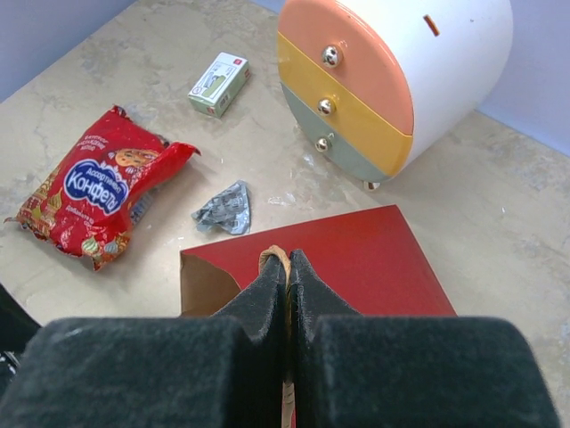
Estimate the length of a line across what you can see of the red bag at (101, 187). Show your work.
True span ≈ 21.2 cm
Endpoints: (56, 246), (146, 131)
Span in pixels = √((146 - 56)² + (246 - 131)²) = 146 px
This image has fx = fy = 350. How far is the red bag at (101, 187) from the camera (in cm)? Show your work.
Distance from the camera = focal length · true span / span in pixels = 350 · 21.2 / 146 = 50.8 cm
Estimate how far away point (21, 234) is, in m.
0.527
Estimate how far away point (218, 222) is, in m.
0.497
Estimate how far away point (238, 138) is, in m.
0.578
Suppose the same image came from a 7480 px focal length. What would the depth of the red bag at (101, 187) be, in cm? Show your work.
Distance from the camera = focal length · true span / span in pixels = 7480 · 21.2 / 146 = 1086.1 cm
